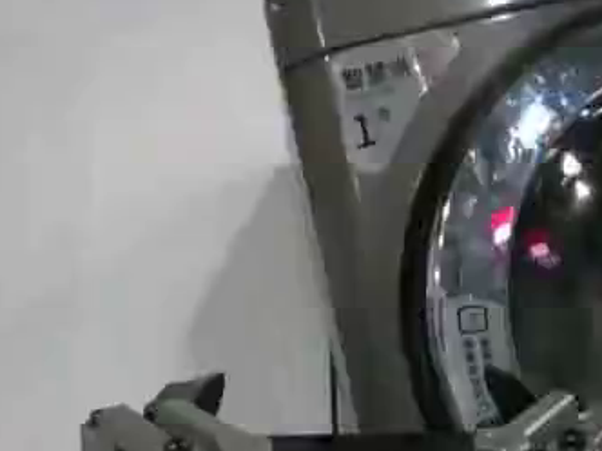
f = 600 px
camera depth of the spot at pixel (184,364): 41.9 inches.
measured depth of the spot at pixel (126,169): 45.8 inches.
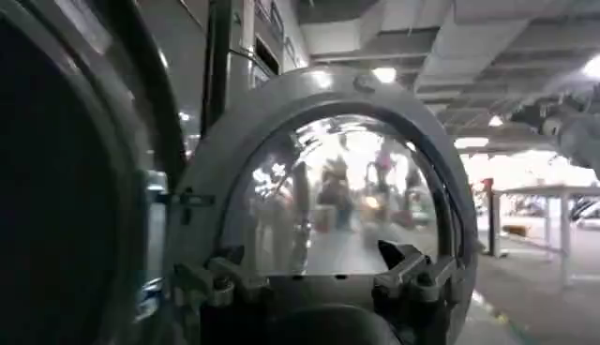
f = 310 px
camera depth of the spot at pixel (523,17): 162.1 inches.
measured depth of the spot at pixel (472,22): 174.5 inches.
